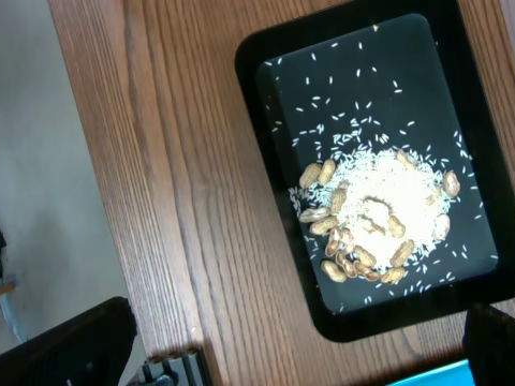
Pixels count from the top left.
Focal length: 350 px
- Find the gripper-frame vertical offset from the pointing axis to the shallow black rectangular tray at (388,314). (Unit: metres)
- 0.17 meters down
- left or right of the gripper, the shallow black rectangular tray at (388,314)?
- right
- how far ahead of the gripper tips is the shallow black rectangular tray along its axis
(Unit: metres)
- 0.17 meters
